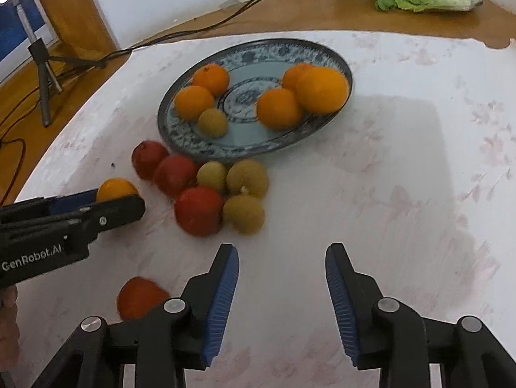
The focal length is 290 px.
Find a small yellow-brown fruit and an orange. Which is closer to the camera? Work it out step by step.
Small yellow-brown fruit: pixel (242, 210), depth: about 16.4 cm
Orange: pixel (279, 110), depth: about 19.9 cm
Comparison: 16.4 < 19.9
Answer: small yellow-brown fruit
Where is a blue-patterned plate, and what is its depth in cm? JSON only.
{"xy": [255, 66], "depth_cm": 28.6}
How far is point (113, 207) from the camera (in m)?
0.156
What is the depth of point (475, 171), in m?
0.170
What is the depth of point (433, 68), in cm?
24.9
